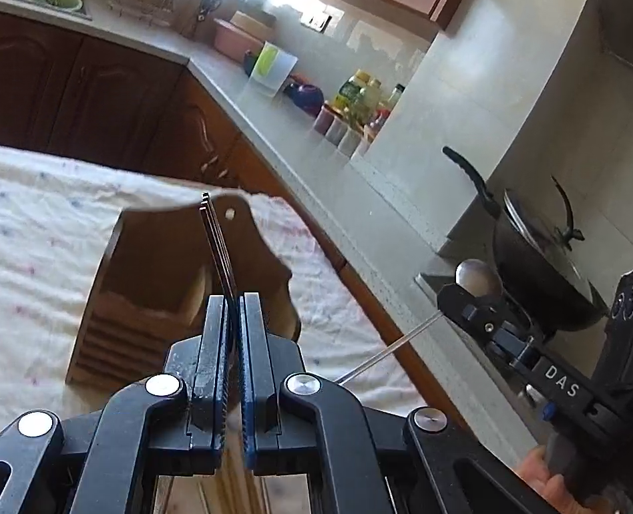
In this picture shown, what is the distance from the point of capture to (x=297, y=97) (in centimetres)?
139.6

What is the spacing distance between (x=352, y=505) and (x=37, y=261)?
397 millimetres

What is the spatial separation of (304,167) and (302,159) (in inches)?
2.12

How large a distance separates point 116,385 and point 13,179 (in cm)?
29.7

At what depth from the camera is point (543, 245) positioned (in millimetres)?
653

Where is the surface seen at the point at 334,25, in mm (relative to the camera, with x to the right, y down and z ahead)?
(110, -916, 1477)

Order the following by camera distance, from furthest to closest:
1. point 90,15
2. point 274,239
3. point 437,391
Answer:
point 90,15 → point 274,239 → point 437,391

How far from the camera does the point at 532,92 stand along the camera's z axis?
0.757m

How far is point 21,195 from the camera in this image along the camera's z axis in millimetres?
379

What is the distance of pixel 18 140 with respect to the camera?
1.013 meters

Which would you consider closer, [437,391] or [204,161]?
[437,391]

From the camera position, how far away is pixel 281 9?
1.737 m

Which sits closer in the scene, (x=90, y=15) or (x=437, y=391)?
(x=437, y=391)

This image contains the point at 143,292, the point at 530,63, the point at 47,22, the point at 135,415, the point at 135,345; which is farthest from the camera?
the point at 47,22

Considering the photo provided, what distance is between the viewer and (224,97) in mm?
998

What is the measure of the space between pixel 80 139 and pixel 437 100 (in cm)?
108.8

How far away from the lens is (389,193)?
1018mm

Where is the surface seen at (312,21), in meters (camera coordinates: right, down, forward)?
(0.019, -1.002, 1.575)

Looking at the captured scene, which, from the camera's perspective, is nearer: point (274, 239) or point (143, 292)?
point (143, 292)

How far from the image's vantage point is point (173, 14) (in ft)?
4.444

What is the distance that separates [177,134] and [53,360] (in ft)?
3.351

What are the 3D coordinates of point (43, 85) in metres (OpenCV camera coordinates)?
(-0.800, -0.501, 0.949)

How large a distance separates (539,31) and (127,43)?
1.130 meters
